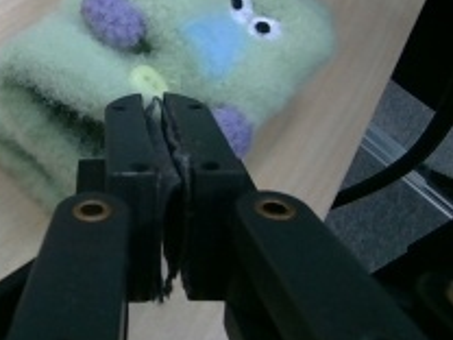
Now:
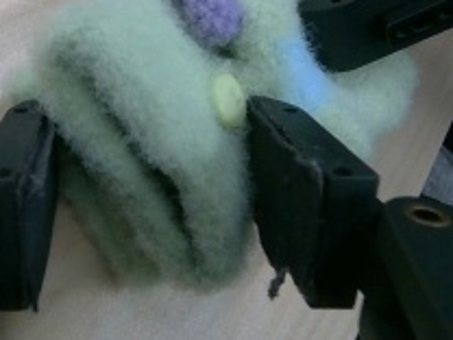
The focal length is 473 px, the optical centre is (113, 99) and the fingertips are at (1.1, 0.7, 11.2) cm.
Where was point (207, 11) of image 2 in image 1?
[107, 25]
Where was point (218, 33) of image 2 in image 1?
[124, 38]
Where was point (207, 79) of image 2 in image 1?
[126, 71]
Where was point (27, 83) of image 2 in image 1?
out of view
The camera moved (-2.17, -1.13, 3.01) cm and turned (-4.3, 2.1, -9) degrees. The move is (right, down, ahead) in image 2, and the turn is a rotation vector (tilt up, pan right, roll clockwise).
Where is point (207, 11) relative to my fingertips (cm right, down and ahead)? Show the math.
In image 1: (107, 25)
Lens distortion: small
Without the rotation = (107, 25) rotated by (4.3, -2.1, 9) degrees = (104, -13)
Disparity in x = 104 - 207 = -103 px
Pixels from centre = 104 - 113 = -9 px
Depth = (focal length * move right - pixels from centre * move ahead) / disparity = (473 * (-2.17) - (-9) * 3.01) / (-103) = (-1026.41 - (-27.09)) / (-103) = -999.32 / (-103) = 9.7 cm
Right of the camera = (x - centre x) * depth / focal length = (207 - 113) * 9.7 / 473 = 1.9 cm
Down from the camera = (y - centre y) * depth / focal length = (11 - 99) * 9.7 / 473 = -1.8 cm
From the fingertips = (right, down, depth) - fingertips = (1.9, -1.8, 9.7) - (1.1, 0.7, 11.2) = (0.8, -2.5, -1.5) cm
Would the fingertips close on that exact spot? no
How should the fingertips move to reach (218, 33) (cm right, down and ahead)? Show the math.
In image 1: (124, 38)
Lens distortion: small
Without the rotation = (124, 38) rotated by (4.3, -2.1, 9) degrees = (119, 3)
Disparity in x = 119 - 218 = -99 px
Pixels from centre = 119 - 113 = 6 px
Depth = (focal length * move right - pixels from centre * move ahead) / disparity = (473 * (-2.17) - 6 * 3.01) / (-99) = (-1026.41 - 18.06) / (-99) = -1044.47 / (-99) = 10.6 cm
Right of the camera = (x - centre x) * depth / focal length = (218 - 113) * 10.6 / 473 = 2.4 cm
Down from the camera = (y - centre y) * depth / focal length = (33 - 99) * 10.6 / 473 = -1.5 cm
From the fingertips = (right, down, depth) - fingertips = (2.4, -1.5, 10.6) - (1.1, 0.7, 11.2) = (1.3, -2.2, -0.6) cm
Would the fingertips close on that exact spot? no
